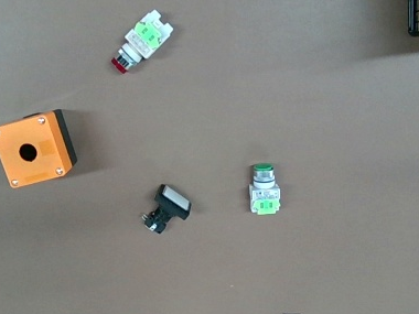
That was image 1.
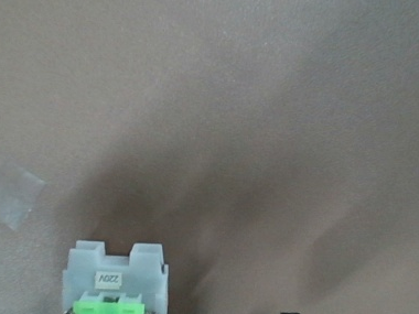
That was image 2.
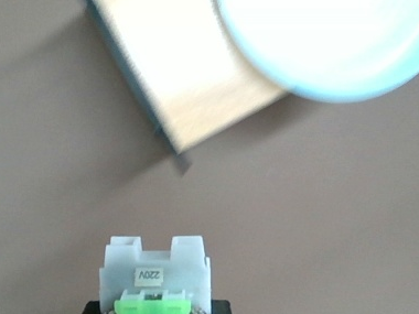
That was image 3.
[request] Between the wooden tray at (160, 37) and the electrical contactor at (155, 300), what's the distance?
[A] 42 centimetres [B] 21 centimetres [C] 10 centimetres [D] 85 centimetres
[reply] B
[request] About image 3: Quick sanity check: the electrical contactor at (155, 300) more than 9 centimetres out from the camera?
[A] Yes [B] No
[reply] A
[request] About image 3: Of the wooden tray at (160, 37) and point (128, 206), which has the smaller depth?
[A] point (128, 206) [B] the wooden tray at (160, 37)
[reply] B
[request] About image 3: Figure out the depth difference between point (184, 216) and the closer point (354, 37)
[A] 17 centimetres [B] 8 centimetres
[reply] A
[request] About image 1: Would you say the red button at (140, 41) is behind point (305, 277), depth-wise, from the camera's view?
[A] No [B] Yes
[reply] A
